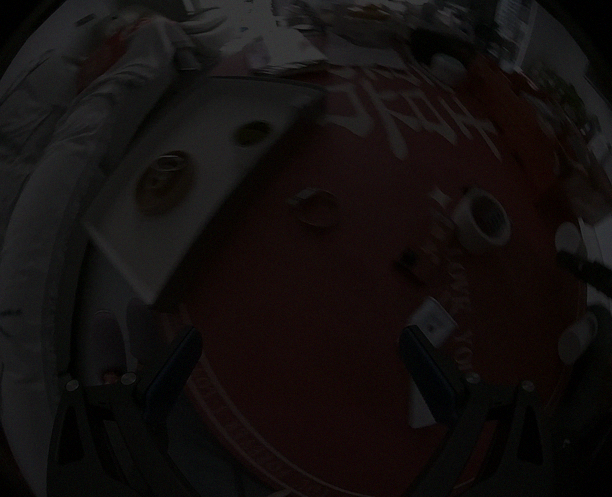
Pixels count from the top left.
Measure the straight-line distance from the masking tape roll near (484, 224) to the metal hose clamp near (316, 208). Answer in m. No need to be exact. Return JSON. {"estimate_m": 0.17}
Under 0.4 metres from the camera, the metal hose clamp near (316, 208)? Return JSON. {"estimate": true}
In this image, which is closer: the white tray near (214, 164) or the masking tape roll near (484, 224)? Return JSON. {"estimate": "masking tape roll"}
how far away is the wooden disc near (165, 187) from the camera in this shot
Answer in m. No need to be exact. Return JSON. {"estimate_m": 0.21}
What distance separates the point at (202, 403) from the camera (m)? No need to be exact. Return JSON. {"estimate_m": 0.16}
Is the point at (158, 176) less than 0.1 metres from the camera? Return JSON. {"estimate": false}
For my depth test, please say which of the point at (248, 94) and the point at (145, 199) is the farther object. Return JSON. {"estimate": "point at (248, 94)"}
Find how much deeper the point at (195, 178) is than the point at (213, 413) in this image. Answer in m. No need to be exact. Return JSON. {"estimate_m": 0.07}
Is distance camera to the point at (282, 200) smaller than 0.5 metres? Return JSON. {"estimate": true}
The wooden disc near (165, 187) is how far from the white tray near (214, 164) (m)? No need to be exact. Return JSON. {"estimate_m": 0.06}
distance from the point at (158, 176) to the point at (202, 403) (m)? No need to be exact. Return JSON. {"estimate_m": 0.23}
